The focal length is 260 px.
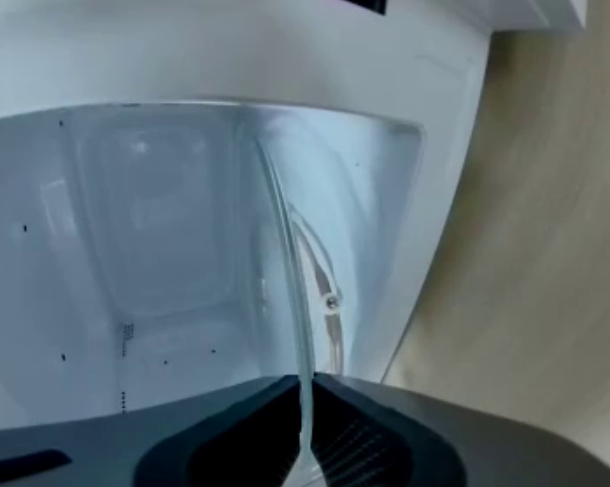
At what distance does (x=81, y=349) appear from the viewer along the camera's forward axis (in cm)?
22.4

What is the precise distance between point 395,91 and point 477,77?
4.1cm

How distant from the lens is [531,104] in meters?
0.080

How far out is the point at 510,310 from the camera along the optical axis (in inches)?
3.98

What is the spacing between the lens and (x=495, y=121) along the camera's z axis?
0.096 m

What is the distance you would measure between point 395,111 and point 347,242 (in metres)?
0.074

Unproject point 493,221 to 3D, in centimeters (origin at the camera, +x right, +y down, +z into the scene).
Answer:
(8.6, -1.0, 10.5)

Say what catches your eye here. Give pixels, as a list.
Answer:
- glass turntable plate (288, 274)

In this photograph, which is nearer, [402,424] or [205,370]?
[402,424]

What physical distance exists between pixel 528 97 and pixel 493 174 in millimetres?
37

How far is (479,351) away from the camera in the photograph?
0.117 m

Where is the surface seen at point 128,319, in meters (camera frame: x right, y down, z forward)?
(-0.246, 0.106, 0.323)

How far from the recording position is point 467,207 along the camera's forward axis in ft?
0.383

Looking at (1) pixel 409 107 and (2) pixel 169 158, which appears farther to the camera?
(2) pixel 169 158

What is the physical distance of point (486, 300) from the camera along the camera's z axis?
112 mm

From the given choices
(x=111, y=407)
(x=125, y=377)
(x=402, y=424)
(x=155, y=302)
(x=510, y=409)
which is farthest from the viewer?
(x=155, y=302)

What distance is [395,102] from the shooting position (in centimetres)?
7.1

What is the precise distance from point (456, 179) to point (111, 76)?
11.5 centimetres
